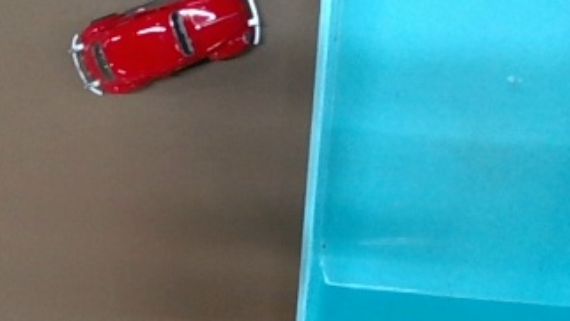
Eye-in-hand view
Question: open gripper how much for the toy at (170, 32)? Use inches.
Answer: Approx. 1.6 in

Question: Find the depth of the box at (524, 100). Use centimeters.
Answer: Approx. 42.0 cm

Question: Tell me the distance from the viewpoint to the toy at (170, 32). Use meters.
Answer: Approx. 0.398 m

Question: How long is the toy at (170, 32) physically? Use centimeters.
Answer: Approx. 11.5 cm

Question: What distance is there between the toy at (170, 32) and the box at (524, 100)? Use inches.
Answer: Approx. 8.6 in

